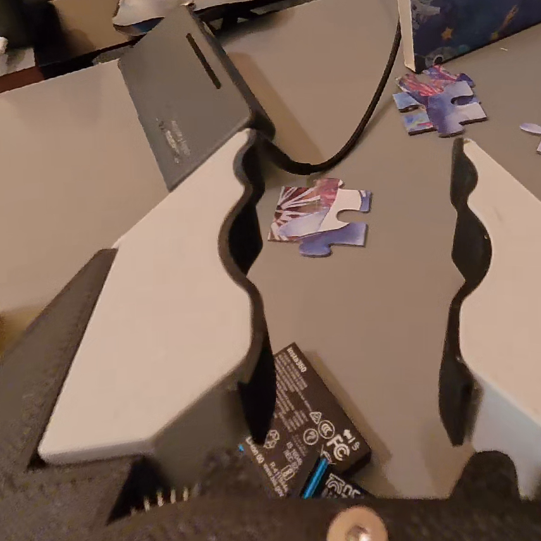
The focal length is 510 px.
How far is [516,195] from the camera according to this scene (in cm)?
9.9

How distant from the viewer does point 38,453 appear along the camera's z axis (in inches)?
2.82

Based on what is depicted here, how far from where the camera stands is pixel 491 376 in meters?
0.069

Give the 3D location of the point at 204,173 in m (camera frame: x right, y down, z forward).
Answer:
(-0.014, -0.023, 0.117)

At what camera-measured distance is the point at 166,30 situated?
1.008 ft

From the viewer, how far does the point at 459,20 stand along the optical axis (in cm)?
27.9

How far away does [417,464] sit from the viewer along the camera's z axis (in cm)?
18.5

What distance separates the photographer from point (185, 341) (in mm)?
82

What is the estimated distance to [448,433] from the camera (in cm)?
17.6

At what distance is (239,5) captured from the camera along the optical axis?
1.120ft

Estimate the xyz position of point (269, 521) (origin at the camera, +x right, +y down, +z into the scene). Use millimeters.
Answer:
(1, 25, 57)
